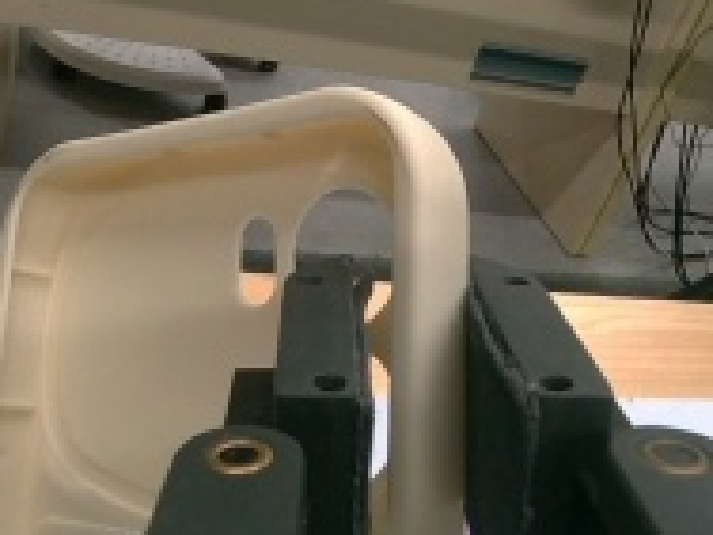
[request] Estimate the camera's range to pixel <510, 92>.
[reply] approx. 1496 millimeters
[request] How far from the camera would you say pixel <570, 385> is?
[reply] approx. 78 millimeters
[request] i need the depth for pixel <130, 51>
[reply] approx. 1722 millimeters
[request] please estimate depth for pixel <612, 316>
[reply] approx. 430 millimeters
